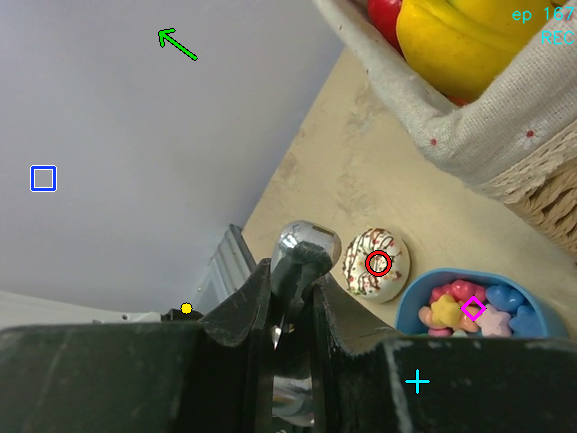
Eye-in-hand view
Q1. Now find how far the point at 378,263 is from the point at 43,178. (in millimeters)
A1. 492 mm

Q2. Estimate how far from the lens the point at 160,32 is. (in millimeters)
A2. 478 mm

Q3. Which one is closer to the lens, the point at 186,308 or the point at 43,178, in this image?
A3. The point at 43,178

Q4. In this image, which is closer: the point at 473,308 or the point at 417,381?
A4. The point at 417,381

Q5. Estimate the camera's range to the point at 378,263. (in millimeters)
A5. 315 mm

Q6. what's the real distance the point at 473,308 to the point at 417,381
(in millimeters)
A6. 247 mm

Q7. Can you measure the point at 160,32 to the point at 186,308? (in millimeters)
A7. 491 mm

